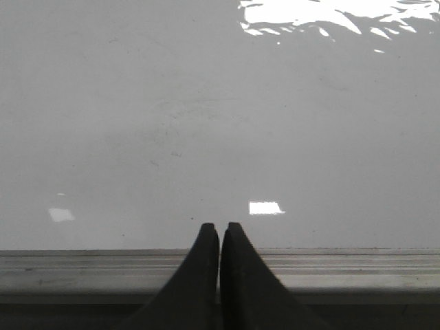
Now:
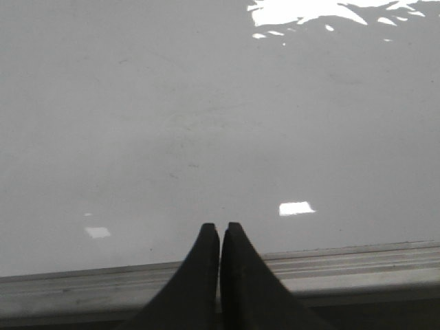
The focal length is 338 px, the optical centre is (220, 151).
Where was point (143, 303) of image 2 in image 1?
[109, 289]
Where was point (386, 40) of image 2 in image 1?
[377, 51]
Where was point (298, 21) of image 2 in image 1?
[294, 23]
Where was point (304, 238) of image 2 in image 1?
[278, 236]
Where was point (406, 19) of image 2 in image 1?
[398, 33]
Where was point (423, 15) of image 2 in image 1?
[415, 31]
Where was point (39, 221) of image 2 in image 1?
[6, 195]
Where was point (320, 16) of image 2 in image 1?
[316, 20]
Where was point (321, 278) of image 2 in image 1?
[290, 277]
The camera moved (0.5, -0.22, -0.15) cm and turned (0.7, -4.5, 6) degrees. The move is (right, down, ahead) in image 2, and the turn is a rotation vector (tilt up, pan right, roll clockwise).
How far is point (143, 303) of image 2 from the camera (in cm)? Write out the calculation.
Match in image 1: (109, 289)
Lens distortion: small
Corrected for the turn = (109, 289) rotated by (-0.7, 4.5, -6) degrees = (152, 300)
Disparity in x = 152 - 143 = 9 px, too small to triangulate
Estimated depth ≈ 17.3 cm
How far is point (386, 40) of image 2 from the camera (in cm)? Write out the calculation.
Match in image 1: (377, 51)
Lens distortion: small
Corrected for the turn = (377, 51) rotated by (-0.7, 4.5, -6) degrees = (398, 34)
Disparity in x = 398 - 386 = 12 px
Pixels from centre = 398 - 220 = 178 px
Depth = (focal length × move right - pixels from centre × move ahead) / disparity = (338 × 0.5 - 178 × (-0.15)) / 12 = (169 - (-26.7)) / 12 = 195.7 / 12 = 16.3 cm
